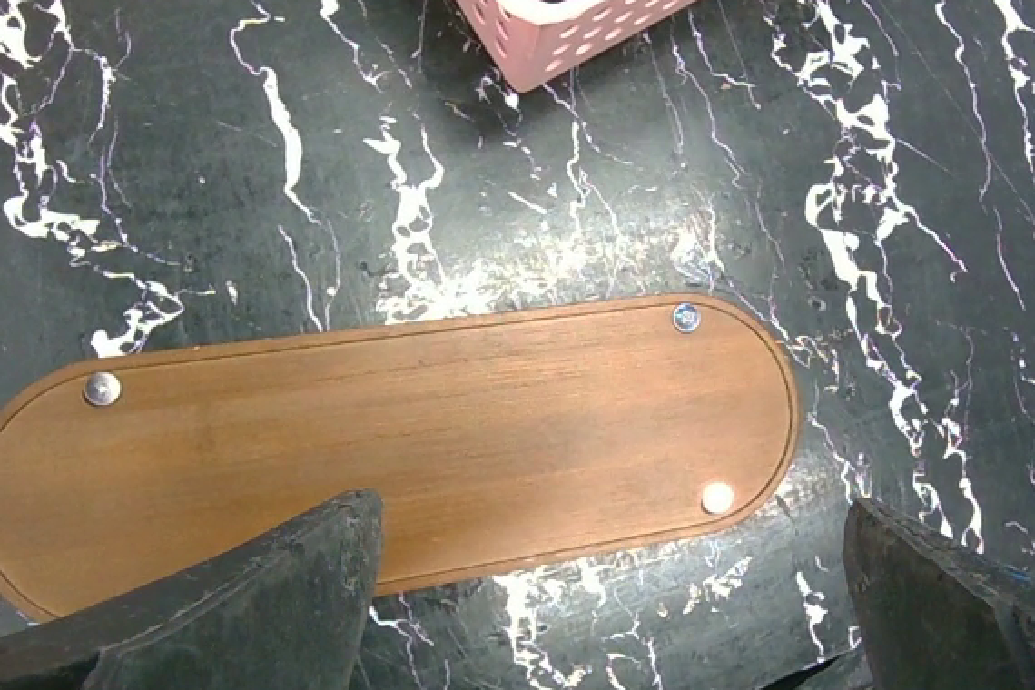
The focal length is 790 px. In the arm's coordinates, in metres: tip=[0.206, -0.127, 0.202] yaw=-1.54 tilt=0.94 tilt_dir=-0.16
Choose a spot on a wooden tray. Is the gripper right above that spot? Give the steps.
Wooden tray: at (542, 429)
Where the gripper would land: (509, 480)
Error right in the picture ≈ 0.013 m
Error up in the picture ≈ 0.020 m
Picture right, in the arm's axes = (cos(yaw), sin(yaw)) = (cos(-1.54), sin(-1.54)) = (0.031, -1.000)
Picture up, in the arm's axes = (-sin(yaw), cos(yaw)) = (1.000, 0.031)
Move = error right × picture right + error up × picture up = 0.013 × (0.031, -1.000) + 0.020 × (1.000, 0.031) = (0.020, -0.012) m
Goal = tip + move = (0.206, -0.127) + (0.020, -0.012) = (0.226, -0.139) m
Length of the move = √(0.020² + (-0.012)²) = 0.023 m
Lined up (within 0.02 m)? 0.023 ≥ 0.02, so no
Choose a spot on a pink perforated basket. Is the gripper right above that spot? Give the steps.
Pink perforated basket: at (542, 39)
Where the gripper would land: (509, 480)
Error right in the picture ≈ 0.004 m
Error up in the picture ≈ 0.152 m
Picture right, in the arm's axes = (cos(yaw), sin(yaw)) = (cos(-1.54), sin(-1.54)) = (0.031, -1.000)
Picture up, in the arm's axes = (-sin(yaw), cos(yaw)) = (1.000, 0.031)
Move = error right × picture right + error up × picture up = 0.004 × (0.031, -1.000) + 0.152 × (1.000, 0.031) = (0.152, 0.001) m
Goal = tip + move = (0.206, -0.127) + (0.152, 0.001) = (0.358, -0.126) m
Length of the move = √(0.152² + 0.001²) = 0.152 m
Lined up (within 0.02 m)? 0.152 ≥ 0.02, so no
